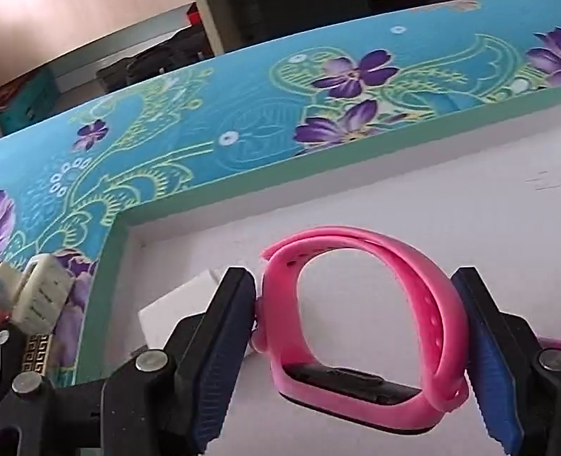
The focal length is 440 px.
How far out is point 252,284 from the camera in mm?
123

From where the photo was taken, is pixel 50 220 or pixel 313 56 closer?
pixel 50 220

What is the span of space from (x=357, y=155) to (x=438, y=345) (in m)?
0.157

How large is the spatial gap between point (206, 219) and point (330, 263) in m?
0.082

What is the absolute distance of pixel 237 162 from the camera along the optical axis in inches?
11.55

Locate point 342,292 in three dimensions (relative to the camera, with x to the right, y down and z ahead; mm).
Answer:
(28, 31, 203)

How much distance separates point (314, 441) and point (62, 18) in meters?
1.598

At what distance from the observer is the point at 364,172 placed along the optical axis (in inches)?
9.32

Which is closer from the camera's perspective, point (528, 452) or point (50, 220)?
point (528, 452)

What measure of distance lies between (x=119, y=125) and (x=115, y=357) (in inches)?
9.21

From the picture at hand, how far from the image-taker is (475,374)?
0.085m

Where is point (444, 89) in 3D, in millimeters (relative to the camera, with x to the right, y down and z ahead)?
(114, -96, 277)

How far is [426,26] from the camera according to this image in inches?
13.04

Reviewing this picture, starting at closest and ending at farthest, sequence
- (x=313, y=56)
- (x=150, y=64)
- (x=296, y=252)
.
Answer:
(x=296, y=252) < (x=313, y=56) < (x=150, y=64)

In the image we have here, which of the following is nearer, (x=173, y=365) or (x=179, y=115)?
(x=173, y=365)

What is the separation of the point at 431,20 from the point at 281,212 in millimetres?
233

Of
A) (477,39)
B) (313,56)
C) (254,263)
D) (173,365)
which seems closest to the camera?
(173,365)

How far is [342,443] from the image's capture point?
15.6 cm

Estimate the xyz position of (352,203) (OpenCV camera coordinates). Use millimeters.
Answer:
(39, -13, 236)

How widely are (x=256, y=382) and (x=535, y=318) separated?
0.405 feet

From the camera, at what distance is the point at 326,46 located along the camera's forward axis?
1.166 feet

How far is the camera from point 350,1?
44.81 inches

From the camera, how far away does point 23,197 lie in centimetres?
35.5
